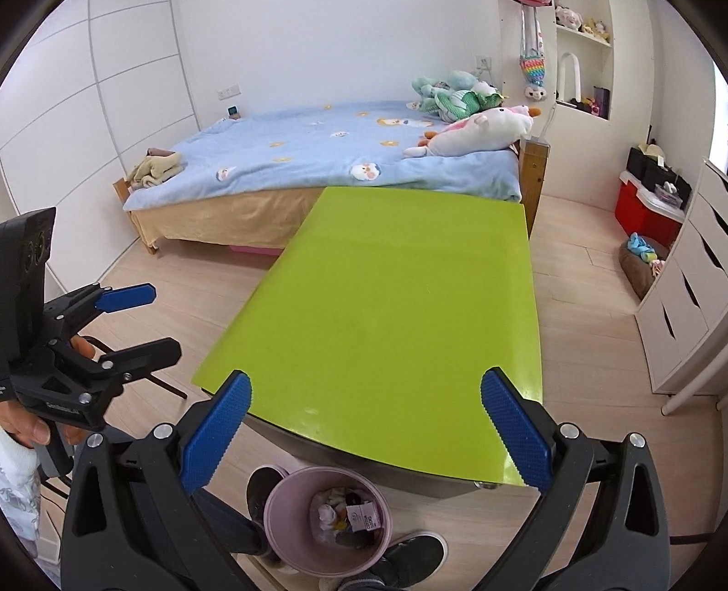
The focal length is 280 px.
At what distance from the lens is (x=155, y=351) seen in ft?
0.408

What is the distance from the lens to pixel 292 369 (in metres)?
0.346

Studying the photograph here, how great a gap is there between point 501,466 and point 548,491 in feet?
0.819

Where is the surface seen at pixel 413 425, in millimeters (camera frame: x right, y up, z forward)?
(54, -141, 281)

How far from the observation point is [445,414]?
28.5cm

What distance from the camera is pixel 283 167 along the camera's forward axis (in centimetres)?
77.6

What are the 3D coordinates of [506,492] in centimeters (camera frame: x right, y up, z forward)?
(33.0, -45.8, 47.2)

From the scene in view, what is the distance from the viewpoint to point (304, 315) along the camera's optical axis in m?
0.410

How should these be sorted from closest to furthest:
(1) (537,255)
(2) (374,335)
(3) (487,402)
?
1. (3) (487,402)
2. (2) (374,335)
3. (1) (537,255)

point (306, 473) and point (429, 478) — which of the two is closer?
point (429, 478)

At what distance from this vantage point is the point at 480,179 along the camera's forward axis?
1.961ft

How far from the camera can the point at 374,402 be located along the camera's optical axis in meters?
0.305

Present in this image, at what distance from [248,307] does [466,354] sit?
0.342 metres

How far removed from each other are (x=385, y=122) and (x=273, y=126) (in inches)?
28.17

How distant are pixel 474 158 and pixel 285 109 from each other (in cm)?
165.7

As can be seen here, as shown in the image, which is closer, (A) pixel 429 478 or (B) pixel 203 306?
(A) pixel 429 478

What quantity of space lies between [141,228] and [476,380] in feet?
5.745

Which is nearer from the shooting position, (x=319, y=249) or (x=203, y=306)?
(x=319, y=249)

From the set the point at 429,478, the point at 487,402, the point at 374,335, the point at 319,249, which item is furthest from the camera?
the point at 319,249

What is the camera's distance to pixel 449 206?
577mm

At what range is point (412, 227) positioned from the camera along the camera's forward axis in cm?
53.4

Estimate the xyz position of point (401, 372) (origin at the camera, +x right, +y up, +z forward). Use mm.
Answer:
(45, -93, 329)

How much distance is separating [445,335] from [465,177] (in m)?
0.450
